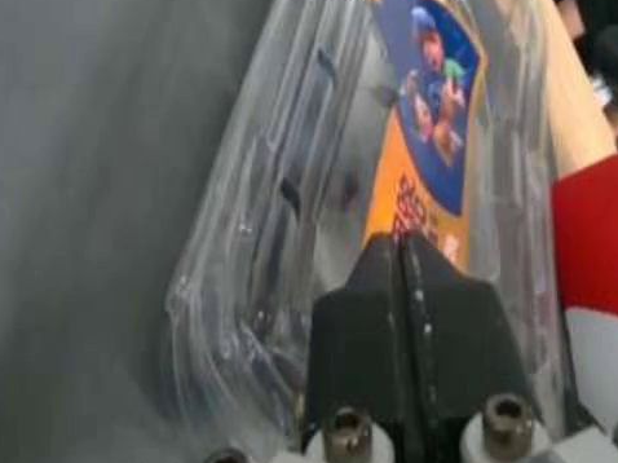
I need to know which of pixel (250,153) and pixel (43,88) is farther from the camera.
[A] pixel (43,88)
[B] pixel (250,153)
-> B
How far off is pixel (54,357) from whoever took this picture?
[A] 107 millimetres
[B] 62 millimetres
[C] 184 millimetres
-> A
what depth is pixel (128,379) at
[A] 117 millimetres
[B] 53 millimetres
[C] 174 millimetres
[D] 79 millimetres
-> A
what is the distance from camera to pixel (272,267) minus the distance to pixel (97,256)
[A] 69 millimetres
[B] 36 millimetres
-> B
